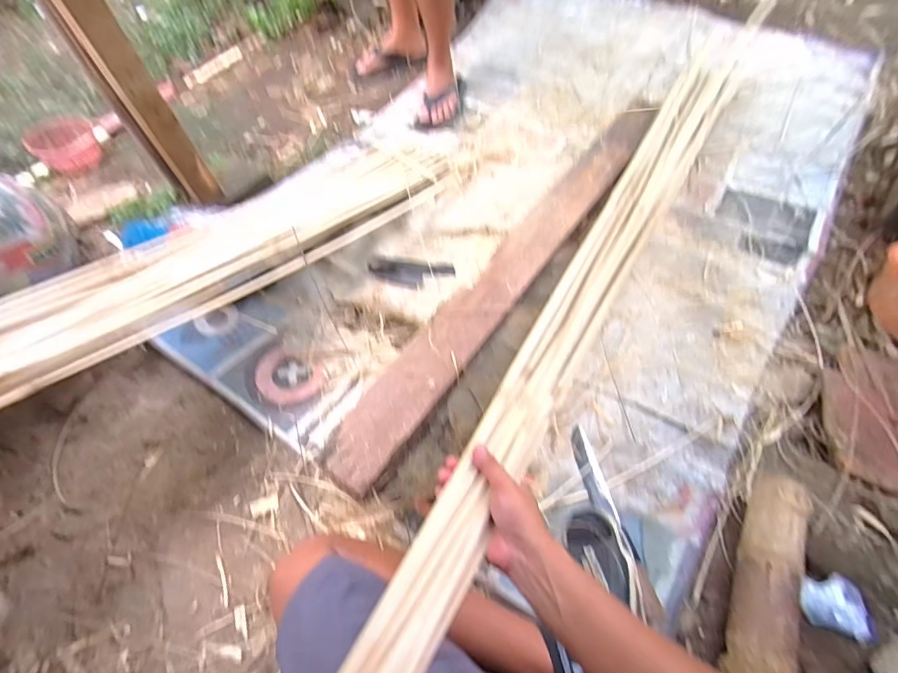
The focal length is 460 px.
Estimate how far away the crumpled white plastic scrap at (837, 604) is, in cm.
65.4
